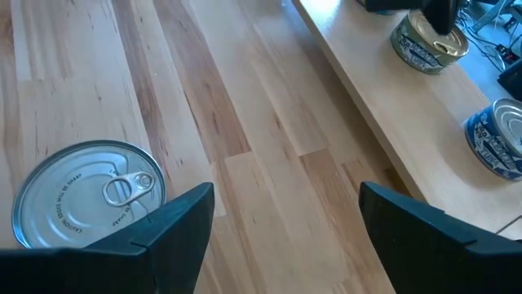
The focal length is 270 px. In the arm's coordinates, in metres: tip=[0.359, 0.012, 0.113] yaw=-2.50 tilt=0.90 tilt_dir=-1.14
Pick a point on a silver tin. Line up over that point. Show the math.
Silver tin: at (81, 196)
Going straight down, the gripper lands at: (240, 243)
Error right in the image: about -0.111 m
Error up in the image: about 0.018 m
Image right, in the arm's axes = (cos(yaw), sin(yaw)) = (cos(-2.50), sin(-2.50)) = (-0.801, -0.598)
Image up, in the arm's axes = (-sin(yaw), cos(yaw)) = (0.598, -0.801)
Move = error right * image right + error up * image up = -0.111 * (-0.801, -0.598) + 0.018 * (0.598, -0.801) = (0.100, 0.052) m
New position = tip + move = (0.359, 0.012) + (0.100, 0.052) = (0.459, 0.064) m
Length of the move = sqrt(0.100^2 + 0.052^2) = 0.113 m
Lined up to begin with (within 0.02 m)? 0.113 >= 0.02, so no
